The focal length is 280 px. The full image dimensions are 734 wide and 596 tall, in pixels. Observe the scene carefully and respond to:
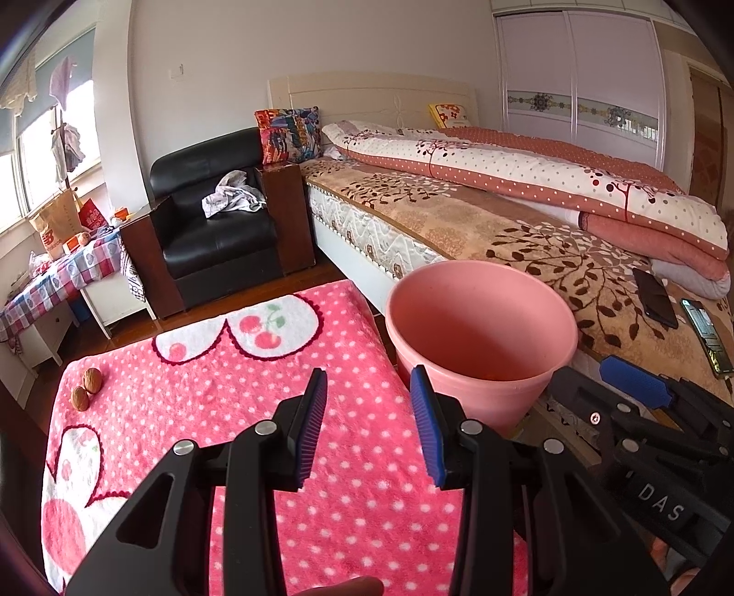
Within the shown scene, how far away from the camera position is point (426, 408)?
0.09 meters

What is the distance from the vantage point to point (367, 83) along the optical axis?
5.018ft

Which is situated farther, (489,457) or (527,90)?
(527,90)

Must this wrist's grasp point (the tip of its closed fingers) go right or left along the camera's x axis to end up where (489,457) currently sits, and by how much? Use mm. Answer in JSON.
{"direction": "right", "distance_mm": 33}

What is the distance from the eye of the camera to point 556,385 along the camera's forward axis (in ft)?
0.37

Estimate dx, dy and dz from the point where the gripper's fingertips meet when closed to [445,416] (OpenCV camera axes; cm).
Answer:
(2.6, 0.3, -4.4)

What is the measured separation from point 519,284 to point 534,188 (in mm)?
339

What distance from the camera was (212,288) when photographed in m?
1.20

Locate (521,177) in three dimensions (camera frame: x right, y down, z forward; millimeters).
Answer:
(358, -292, 545)

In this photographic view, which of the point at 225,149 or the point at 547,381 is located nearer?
the point at 547,381

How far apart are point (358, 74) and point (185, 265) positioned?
5.388 feet

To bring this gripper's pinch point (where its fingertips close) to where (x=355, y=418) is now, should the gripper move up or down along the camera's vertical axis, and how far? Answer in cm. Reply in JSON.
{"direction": "down", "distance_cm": 6.8}

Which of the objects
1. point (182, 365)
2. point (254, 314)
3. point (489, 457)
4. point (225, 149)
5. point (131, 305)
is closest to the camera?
point (489, 457)

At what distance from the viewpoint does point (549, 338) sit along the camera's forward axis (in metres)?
0.30

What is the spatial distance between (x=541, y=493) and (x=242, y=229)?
4.301ft

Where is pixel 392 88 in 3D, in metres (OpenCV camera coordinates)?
(0.171, -1.552, 1.612)

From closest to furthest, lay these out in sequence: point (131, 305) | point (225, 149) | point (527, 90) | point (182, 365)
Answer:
point (182, 365) < point (131, 305) < point (225, 149) < point (527, 90)

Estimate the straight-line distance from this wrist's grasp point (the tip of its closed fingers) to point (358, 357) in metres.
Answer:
0.16

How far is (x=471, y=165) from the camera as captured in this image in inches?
26.37

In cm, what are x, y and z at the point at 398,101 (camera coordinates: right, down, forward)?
(22.4, -147.2, 168.3)

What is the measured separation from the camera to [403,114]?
1.75 meters

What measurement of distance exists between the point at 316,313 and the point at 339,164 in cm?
113.4

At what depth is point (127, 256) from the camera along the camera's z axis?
2.986ft

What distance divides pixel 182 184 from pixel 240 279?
749mm

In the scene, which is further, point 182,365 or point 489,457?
point 182,365

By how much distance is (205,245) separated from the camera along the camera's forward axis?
1091 mm

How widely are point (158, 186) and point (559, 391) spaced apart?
1.88 metres
